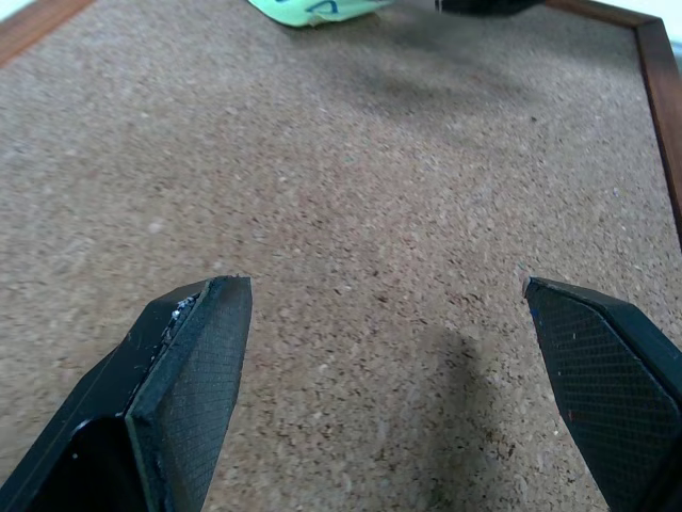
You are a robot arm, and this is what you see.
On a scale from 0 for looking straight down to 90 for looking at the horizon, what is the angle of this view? 34 deg
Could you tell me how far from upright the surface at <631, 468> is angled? 8 deg
